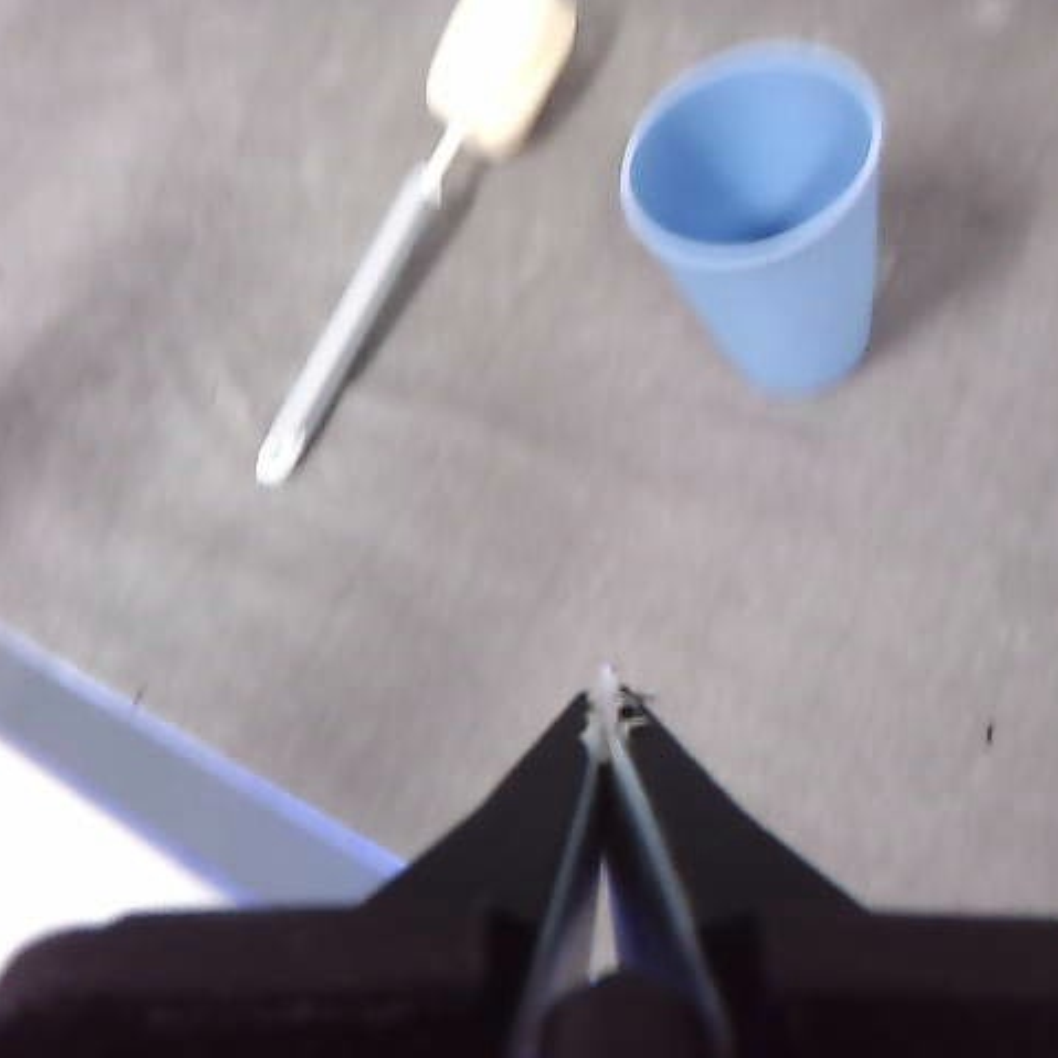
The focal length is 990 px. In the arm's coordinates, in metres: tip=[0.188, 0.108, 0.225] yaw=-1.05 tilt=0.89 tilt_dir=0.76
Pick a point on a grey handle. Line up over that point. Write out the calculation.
Grey handle: at (336, 350)
Spot straight below the gripper: (797, 912)
Error right in the picture ≈ -0.196 m
Error up in the picture ≈ 0.257 m
Picture right, in the arm's axes = (cos(yaw), sin(yaw)) = (cos(-1.05), sin(-1.05)) = (0.498, -0.867)
Picture up, in the arm's axes = (-sin(yaw), cos(yaw)) = (0.867, 0.498)
Move = error right · picture right + error up · picture up = -0.196 · (0.498, -0.867) + 0.257 · (0.867, 0.498) = (0.125, 0.298) m
Target = tip + move = (0.188, 0.108) + (0.125, 0.298) = (0.313, 0.406) m
Distance to move = √(0.125² + 0.298²) = 0.323 m
Already lined up (within 0.02 m)? 0.323 ≥ 0.02, so no
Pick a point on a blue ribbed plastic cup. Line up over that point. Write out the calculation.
Blue ribbed plastic cup: at (749, 180)
Spot straight below the gripper: (797, 912)
Error right in the picture ≈ 0.011 m, ignoring height (the point only appears left of the landing spot because of the viewpoint)
Error up in the picture ≈ 0.247 m
Picture right, in the arm's axes = (cos(yaw), sin(yaw)) = (cos(-1.05), sin(-1.05)) = (0.498, -0.867)
Picture up, in the arm's axes = (-sin(yaw), cos(yaw)) = (0.867, 0.498)
Move = error right · picture right + error up · picture up = 0.011 · (0.498, -0.867) + 0.247 · (0.867, 0.498) = (0.220, 0.113) m
Target = tip + move = (0.188, 0.108) + (0.220, 0.113) = (0.408, 0.221) m
Distance to move = √(0.220² + 0.113²) = 0.247 m
Already lined up (within 0.02 m)? 0.247 ≥ 0.02, so no
